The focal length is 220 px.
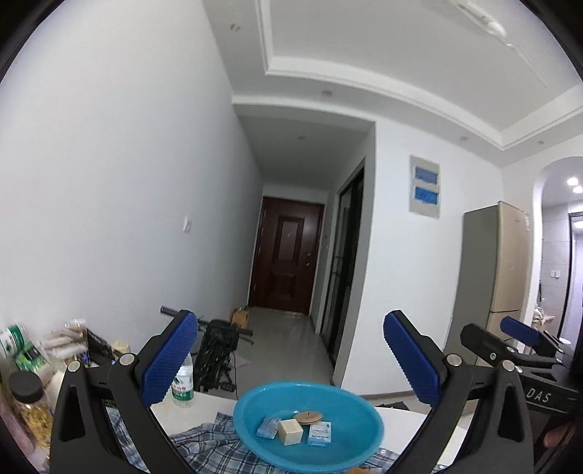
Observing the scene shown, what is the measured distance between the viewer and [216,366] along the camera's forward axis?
1.295 m

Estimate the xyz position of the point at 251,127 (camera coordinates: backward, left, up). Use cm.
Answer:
(-215.2, 42.4, 128.3)

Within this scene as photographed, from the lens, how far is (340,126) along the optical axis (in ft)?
6.067

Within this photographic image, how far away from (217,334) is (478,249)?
2.059 meters

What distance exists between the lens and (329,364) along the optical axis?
7.511 ft

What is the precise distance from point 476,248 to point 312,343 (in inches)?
92.20

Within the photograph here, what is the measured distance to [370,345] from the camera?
158.1cm

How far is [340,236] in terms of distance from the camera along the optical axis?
3069mm

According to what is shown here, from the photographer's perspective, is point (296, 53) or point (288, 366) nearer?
point (296, 53)

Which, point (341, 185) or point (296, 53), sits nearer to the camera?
point (296, 53)

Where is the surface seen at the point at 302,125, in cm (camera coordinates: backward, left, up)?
(-200.1, -11.7, 120.2)

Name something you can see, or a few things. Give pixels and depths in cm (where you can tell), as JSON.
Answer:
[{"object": "cream cube", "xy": [290, 432], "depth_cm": 38.4}, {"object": "water bottle", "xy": [183, 383]}, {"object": "round wooden disc", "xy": [309, 417], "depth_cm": 47.2}, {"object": "pale blue packet", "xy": [267, 426], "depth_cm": 41.9}, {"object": "small blue-white box", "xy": [320, 434], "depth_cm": 40.8}, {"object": "plaid cloth", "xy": [215, 448]}]

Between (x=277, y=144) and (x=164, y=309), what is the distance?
7.699 feet

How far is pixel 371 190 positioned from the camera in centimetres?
168.8

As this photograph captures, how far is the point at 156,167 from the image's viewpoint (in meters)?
0.874

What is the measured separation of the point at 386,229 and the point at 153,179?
1.566 metres

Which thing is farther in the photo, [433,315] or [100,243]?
[433,315]

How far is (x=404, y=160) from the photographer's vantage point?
63.64 inches
